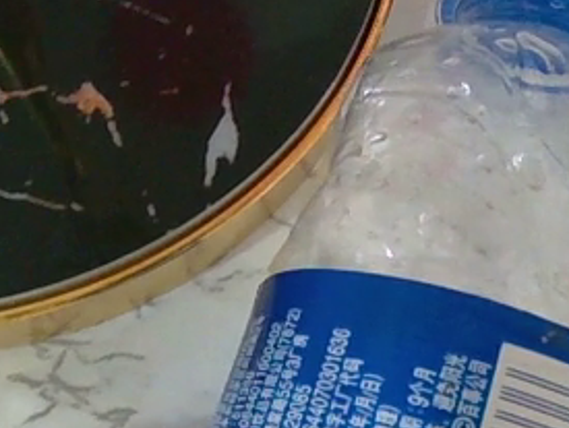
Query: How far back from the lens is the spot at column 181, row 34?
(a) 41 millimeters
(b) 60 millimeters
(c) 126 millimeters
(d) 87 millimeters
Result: c
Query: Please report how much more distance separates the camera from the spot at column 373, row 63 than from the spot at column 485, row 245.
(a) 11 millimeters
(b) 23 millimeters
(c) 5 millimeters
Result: b
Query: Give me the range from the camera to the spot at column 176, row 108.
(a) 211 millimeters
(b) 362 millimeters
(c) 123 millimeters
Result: c
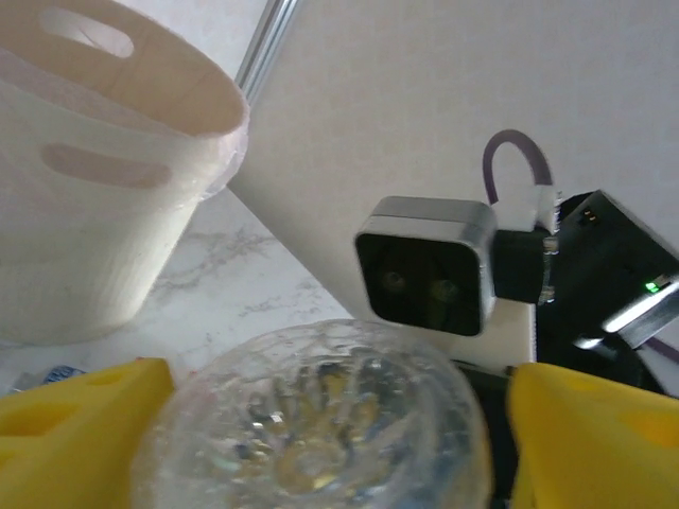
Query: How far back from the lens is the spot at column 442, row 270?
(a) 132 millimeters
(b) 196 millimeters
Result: a
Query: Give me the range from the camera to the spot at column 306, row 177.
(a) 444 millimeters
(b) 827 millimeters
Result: b
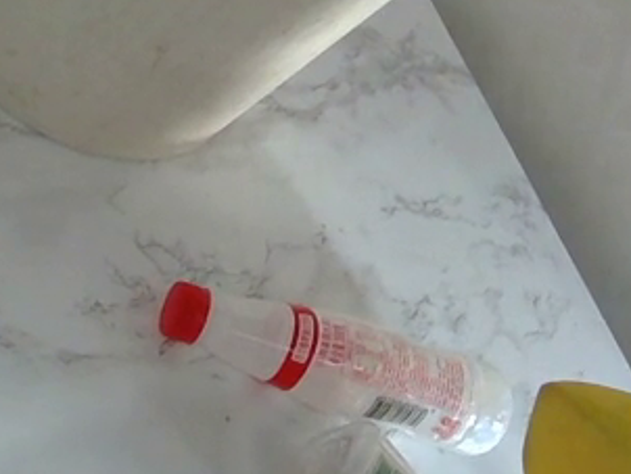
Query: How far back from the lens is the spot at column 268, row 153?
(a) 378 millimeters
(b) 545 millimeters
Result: b
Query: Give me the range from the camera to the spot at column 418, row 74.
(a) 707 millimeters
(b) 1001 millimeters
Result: a
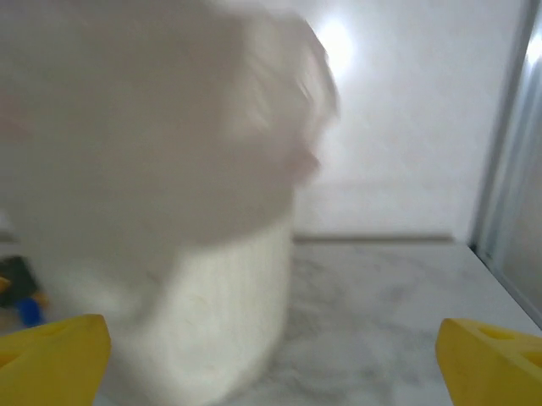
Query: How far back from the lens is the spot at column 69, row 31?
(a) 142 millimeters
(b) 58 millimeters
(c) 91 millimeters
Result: a
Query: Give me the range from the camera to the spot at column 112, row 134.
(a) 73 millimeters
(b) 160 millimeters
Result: b
